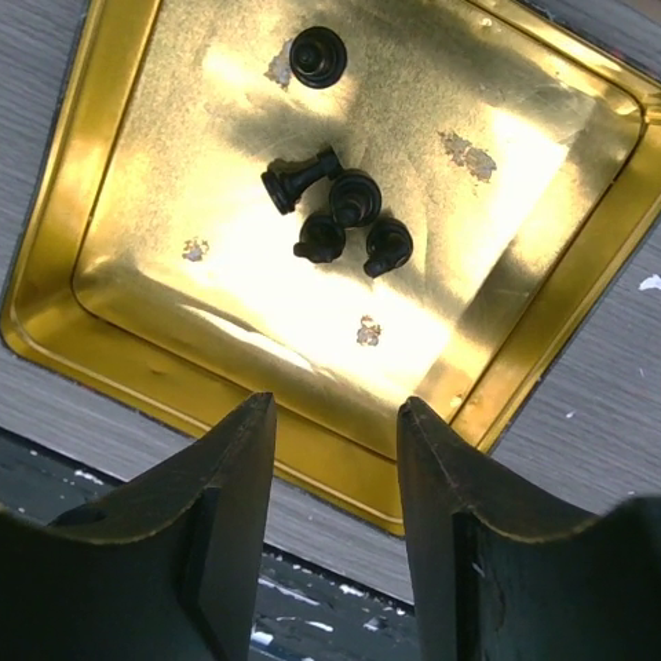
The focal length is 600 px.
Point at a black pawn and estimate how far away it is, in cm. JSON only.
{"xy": [389, 240], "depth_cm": 21.9}
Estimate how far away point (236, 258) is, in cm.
23.6
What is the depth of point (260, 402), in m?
0.135
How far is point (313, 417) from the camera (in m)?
0.258
